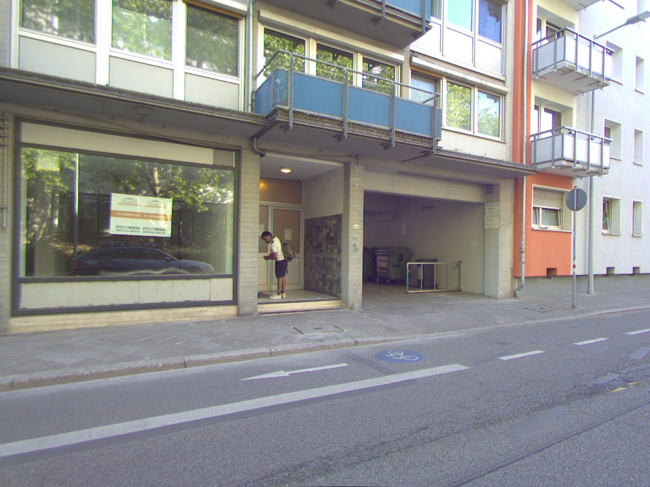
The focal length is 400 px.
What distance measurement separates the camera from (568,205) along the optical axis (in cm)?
1076

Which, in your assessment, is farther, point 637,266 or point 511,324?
point 637,266

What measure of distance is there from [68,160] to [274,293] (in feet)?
15.9

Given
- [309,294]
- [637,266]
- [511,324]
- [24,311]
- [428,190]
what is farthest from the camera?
[637,266]

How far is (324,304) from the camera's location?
31.1 ft

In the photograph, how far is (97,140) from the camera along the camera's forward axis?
7219 mm

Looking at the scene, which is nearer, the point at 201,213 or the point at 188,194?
the point at 201,213

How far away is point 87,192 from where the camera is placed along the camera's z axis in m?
16.8

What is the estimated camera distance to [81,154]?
24.2 ft

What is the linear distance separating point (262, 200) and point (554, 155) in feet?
28.1

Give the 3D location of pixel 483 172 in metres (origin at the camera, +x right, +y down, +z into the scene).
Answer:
(4.68, -2.00, 11.52)

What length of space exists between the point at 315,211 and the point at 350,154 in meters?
2.07

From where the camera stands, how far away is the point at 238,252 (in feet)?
27.1

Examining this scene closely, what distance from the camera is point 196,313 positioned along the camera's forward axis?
797 centimetres

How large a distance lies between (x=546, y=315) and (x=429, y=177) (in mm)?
4616

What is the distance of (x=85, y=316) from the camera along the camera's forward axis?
714 cm

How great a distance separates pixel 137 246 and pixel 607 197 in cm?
2088

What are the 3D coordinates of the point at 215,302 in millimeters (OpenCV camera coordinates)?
(-2191, 1160, 8213)

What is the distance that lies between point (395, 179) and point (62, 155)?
7.39 m

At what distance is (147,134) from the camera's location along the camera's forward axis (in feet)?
24.8

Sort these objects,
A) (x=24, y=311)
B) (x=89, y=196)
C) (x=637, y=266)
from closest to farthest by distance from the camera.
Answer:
(x=24, y=311)
(x=637, y=266)
(x=89, y=196)

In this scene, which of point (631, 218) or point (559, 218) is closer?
point (559, 218)

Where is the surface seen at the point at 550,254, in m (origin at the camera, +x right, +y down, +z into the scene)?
(7.41, 0.35, 12.74)
